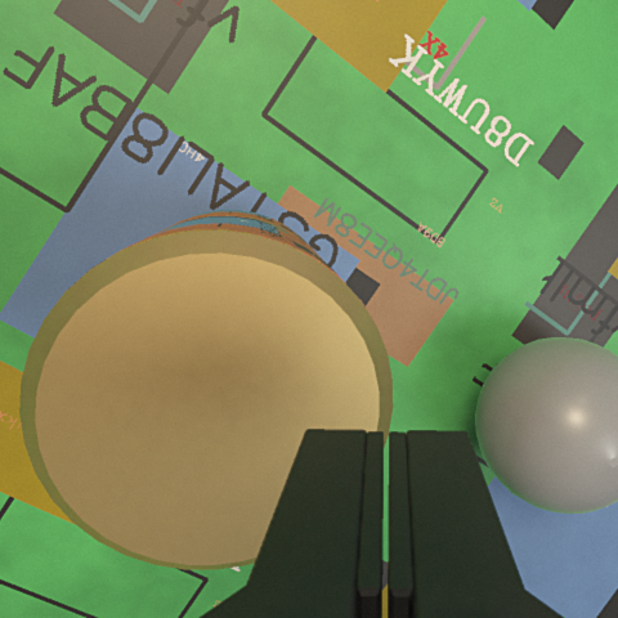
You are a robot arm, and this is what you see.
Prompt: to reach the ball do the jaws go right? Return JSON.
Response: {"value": true}

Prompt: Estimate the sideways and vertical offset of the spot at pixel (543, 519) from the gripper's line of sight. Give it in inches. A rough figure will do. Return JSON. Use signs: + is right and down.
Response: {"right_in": 3, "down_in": 5}

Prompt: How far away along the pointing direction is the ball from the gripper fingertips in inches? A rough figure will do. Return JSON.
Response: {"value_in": 4}

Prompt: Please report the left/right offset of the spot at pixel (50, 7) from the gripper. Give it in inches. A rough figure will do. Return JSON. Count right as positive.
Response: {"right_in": -4}

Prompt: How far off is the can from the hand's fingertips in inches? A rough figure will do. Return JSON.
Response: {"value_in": 2}

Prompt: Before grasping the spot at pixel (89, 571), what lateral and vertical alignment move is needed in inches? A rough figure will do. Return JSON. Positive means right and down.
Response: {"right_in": -5, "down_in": 5}

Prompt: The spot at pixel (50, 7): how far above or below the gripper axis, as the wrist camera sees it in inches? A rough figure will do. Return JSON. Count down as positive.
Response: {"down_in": -3}

